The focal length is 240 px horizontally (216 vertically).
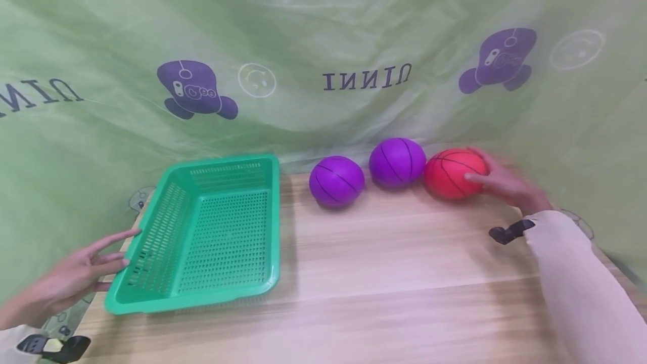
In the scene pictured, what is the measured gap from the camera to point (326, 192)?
0.51 metres

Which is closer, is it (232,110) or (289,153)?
(232,110)

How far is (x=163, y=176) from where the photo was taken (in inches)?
21.02

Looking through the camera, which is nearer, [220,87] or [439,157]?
[220,87]

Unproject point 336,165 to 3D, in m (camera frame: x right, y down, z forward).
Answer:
(0.027, -0.042, 0.527)

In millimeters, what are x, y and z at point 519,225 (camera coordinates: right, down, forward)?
(327, 81, 395)

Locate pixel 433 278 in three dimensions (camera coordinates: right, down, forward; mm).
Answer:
(209, 204, 449)

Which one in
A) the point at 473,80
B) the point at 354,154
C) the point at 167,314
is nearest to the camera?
the point at 167,314

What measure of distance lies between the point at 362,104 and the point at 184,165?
44.6 cm

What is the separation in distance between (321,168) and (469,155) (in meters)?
0.32

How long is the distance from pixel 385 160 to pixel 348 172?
3.63 inches

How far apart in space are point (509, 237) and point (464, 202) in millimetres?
160

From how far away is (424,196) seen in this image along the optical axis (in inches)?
23.15

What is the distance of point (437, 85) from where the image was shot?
526 millimetres

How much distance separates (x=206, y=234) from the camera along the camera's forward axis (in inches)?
21.28

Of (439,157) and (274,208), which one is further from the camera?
(439,157)

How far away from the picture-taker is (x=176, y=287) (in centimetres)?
46.0

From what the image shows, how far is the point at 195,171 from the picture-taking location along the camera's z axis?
22.61 inches

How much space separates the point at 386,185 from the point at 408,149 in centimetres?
11.5

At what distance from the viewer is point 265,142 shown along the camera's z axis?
0.58 metres

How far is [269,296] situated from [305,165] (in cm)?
37.3

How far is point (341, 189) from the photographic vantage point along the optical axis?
507mm

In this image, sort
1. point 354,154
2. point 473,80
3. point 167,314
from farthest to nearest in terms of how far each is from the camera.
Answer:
point 354,154 > point 473,80 > point 167,314
